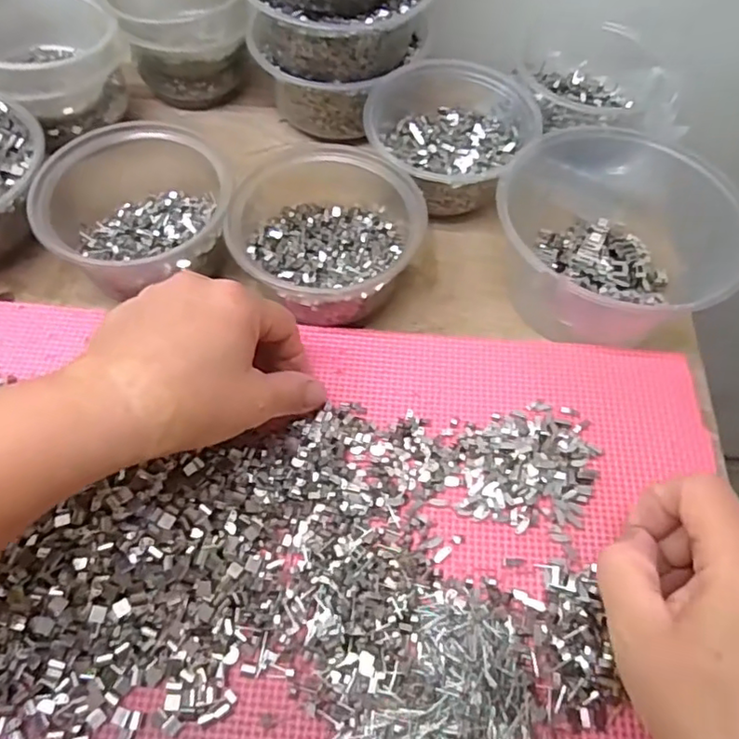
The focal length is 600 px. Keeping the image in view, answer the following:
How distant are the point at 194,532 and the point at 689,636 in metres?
0.21

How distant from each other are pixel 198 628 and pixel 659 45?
1086mm

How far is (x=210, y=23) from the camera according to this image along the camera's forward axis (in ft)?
1.51

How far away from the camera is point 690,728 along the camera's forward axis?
197mm

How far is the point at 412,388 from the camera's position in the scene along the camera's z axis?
1.124ft

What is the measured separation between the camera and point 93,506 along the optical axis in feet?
0.88

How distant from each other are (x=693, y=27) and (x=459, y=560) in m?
1.00

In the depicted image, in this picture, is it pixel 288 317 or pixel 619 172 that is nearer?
pixel 288 317

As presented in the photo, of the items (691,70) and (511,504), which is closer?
(511,504)

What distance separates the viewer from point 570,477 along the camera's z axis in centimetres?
30.9

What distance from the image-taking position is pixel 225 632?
0.872ft

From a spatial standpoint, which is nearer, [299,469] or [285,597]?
[285,597]

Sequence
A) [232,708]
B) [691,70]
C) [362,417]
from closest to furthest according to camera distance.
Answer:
[232,708] → [362,417] → [691,70]

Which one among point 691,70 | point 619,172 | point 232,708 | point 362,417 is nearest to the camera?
point 232,708

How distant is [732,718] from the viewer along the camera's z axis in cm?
19.0

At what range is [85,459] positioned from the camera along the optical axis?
218 millimetres

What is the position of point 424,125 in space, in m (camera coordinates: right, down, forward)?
(0.040, -0.177, 0.434)

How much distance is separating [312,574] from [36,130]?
32.3cm

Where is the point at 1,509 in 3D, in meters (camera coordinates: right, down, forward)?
(-0.123, 0.047, 0.200)

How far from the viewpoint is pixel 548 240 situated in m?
0.41

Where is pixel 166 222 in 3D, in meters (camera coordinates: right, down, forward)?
(-0.130, -0.093, 0.382)

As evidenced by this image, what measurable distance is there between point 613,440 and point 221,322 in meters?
0.22

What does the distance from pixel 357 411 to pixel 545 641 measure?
0.14 metres
